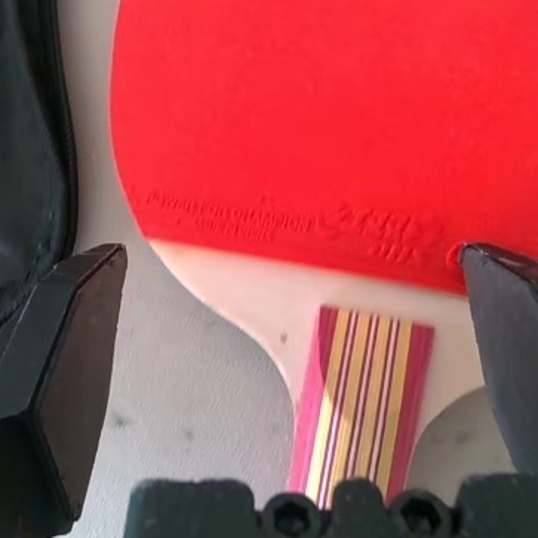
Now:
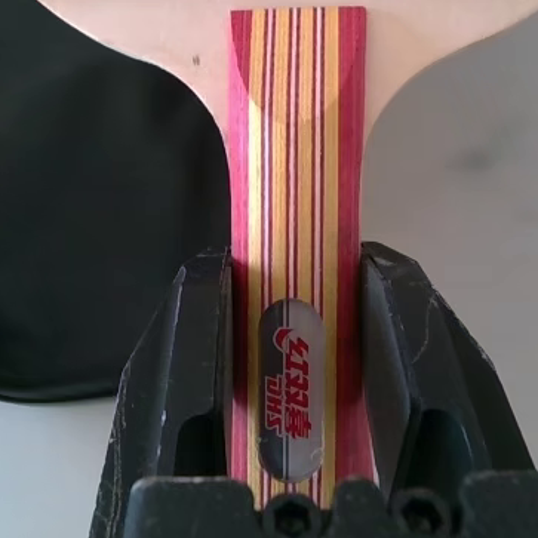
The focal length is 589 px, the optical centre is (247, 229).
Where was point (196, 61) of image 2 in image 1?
moved
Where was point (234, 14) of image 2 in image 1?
moved
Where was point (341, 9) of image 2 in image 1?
moved
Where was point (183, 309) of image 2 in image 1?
on the gripper
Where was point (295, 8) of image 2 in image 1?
moved
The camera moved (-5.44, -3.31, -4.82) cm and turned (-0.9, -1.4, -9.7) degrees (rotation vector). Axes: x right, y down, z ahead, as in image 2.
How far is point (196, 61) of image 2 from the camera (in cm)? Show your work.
In image 1: it moved, so can't triangulate
Depth by eye ≈ 11.9 cm
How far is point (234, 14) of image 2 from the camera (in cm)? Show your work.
In image 1: it moved, so can't triangulate
Depth by eye ≈ 11.5 cm
